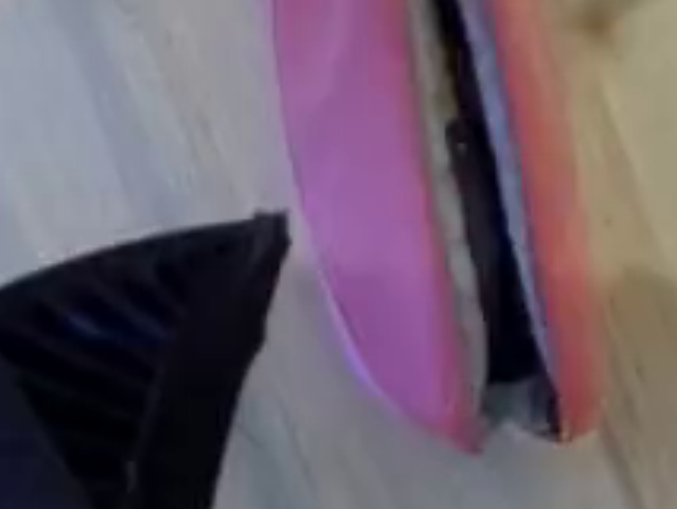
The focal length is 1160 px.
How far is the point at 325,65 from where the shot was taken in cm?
31.3

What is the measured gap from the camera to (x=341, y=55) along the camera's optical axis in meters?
0.310

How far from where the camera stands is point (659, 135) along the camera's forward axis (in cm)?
39.5

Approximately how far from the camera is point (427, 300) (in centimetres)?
31.1

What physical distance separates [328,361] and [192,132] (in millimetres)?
88

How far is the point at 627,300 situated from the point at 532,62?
0.378 feet

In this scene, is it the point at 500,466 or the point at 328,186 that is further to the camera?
the point at 500,466

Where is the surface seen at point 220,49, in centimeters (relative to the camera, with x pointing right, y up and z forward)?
(-3.8, 6.8, 39.1)

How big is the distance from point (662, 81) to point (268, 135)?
0.137 m

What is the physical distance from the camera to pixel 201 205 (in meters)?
0.393

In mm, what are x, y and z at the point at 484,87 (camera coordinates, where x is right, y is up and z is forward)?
(40, 46, 318)

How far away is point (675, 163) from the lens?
0.396 metres

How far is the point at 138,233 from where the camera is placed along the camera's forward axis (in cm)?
39.3

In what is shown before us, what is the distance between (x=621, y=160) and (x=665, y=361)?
72 mm

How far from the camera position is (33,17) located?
1.277 ft

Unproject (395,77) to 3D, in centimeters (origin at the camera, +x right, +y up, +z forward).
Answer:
(1.5, 4.7, 30.6)

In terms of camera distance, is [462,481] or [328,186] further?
[462,481]

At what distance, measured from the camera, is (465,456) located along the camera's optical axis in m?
0.398

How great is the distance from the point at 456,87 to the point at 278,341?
0.372 feet
